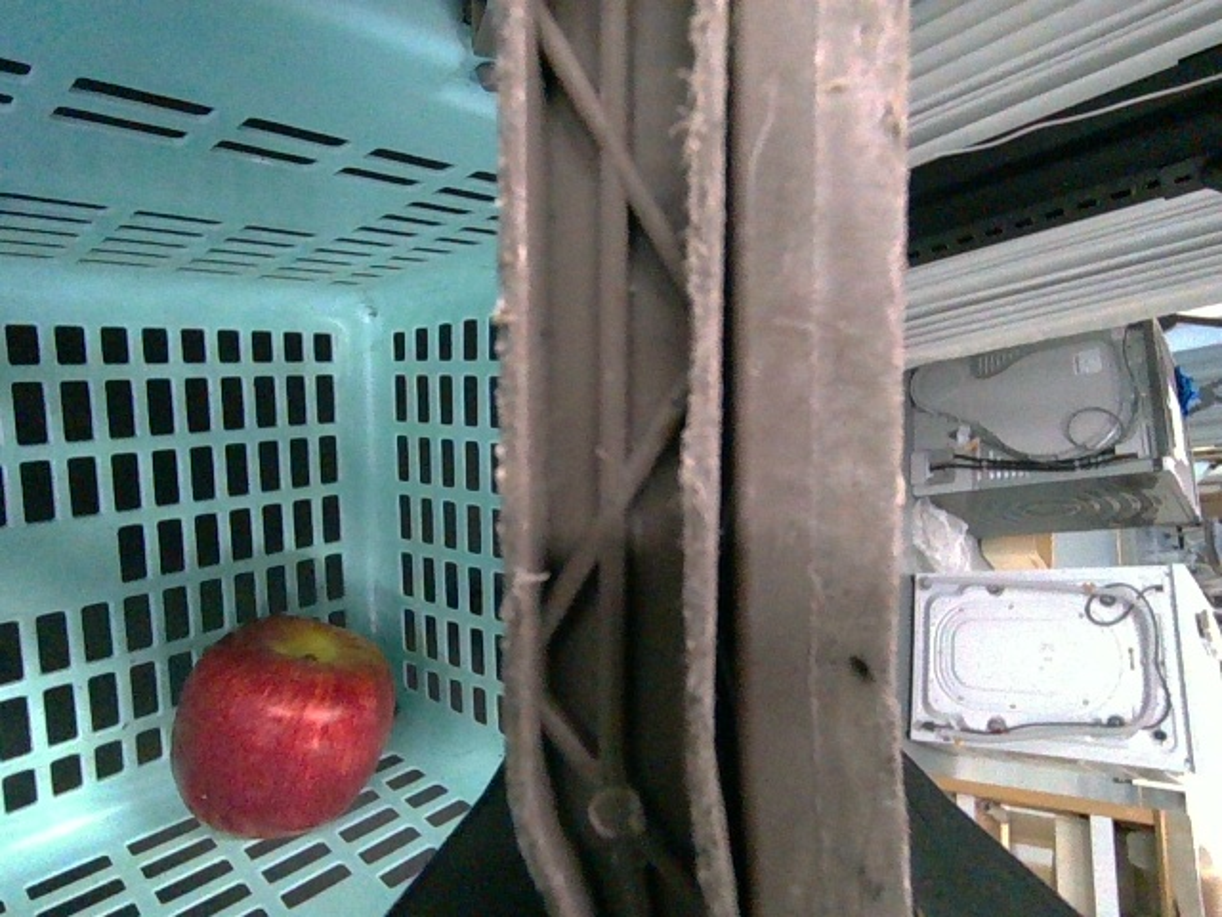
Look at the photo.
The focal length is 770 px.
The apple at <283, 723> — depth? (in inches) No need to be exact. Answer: Roughly 10 inches.
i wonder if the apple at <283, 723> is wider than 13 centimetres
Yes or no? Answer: No.
